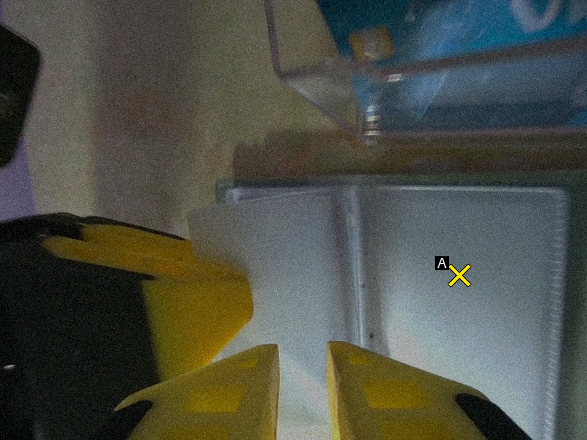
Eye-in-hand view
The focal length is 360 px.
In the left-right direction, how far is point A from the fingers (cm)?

4.8 centimetres to the right

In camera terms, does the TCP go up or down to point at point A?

up

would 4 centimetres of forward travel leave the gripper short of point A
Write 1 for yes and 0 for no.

0

